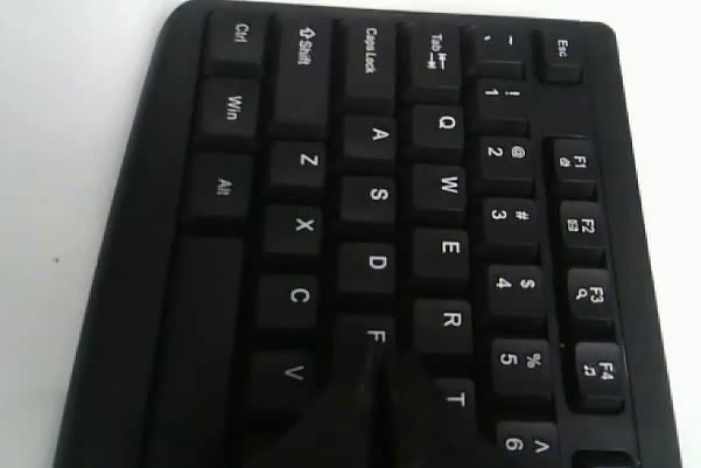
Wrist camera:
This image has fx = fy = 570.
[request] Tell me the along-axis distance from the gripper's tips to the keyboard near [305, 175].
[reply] approximately 4.8 centimeters
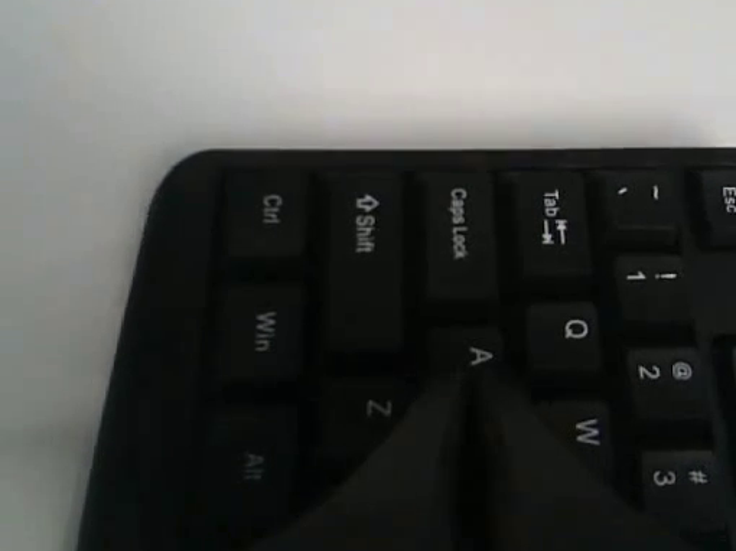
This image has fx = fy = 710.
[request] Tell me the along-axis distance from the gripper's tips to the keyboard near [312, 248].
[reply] approximately 3.0 centimeters
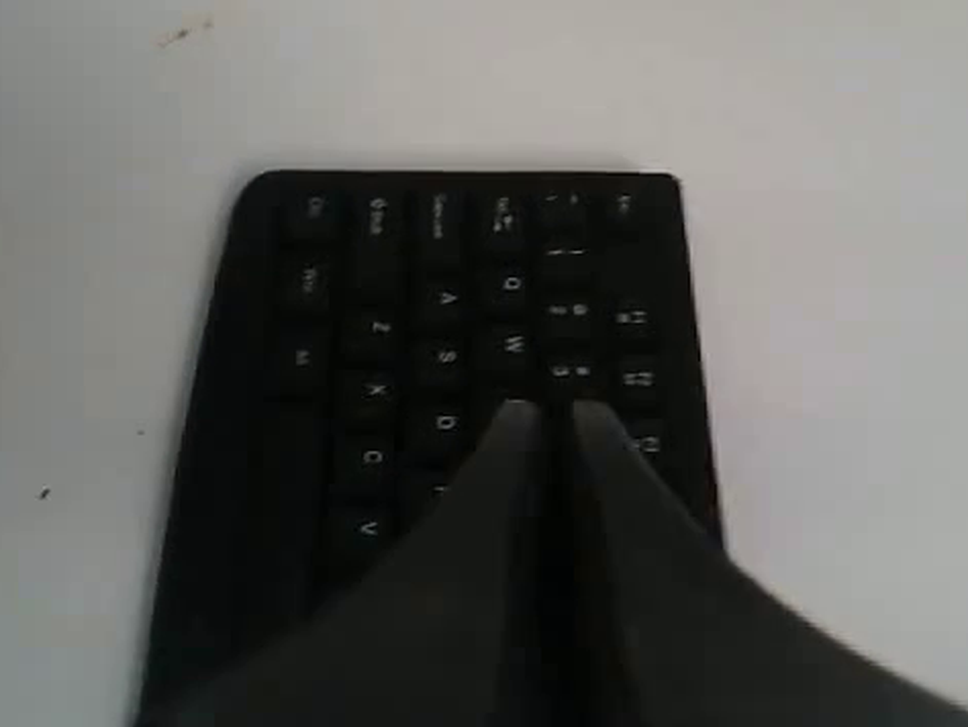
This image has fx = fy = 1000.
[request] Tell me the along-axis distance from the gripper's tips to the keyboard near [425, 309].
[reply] approximately 16.3 centimeters
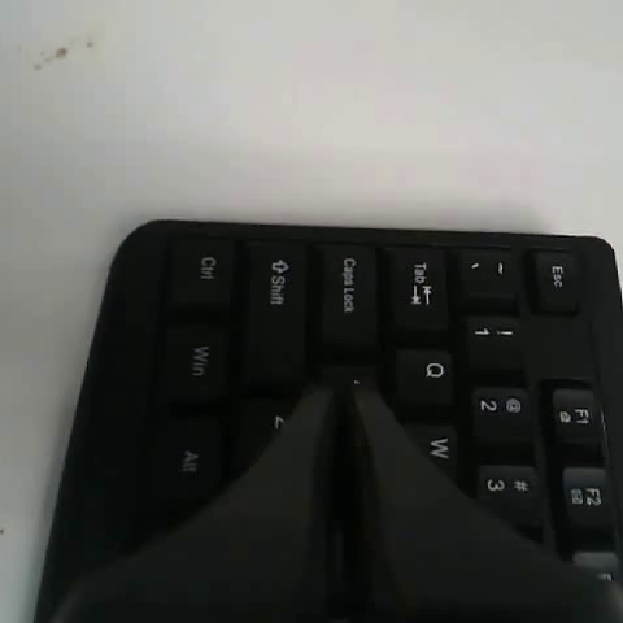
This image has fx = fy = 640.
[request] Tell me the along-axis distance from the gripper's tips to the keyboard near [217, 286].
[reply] approximately 5.4 centimeters
